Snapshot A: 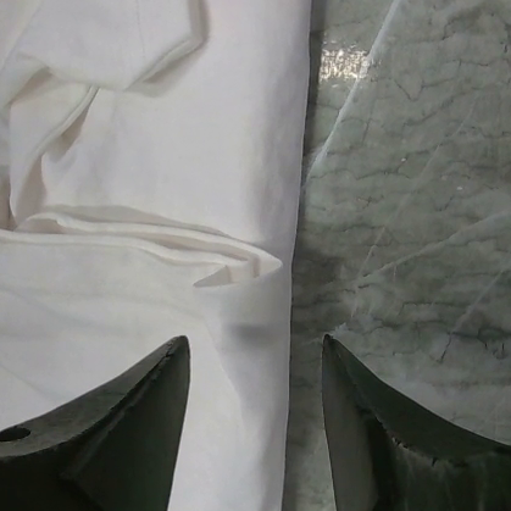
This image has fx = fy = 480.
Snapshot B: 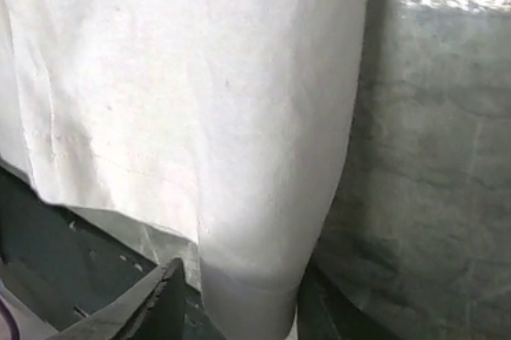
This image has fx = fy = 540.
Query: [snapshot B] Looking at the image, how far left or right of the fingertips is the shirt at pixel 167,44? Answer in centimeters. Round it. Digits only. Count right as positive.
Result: -2
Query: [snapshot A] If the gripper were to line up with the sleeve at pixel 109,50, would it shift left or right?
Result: left
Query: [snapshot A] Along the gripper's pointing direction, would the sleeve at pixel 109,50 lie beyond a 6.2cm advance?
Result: Yes.
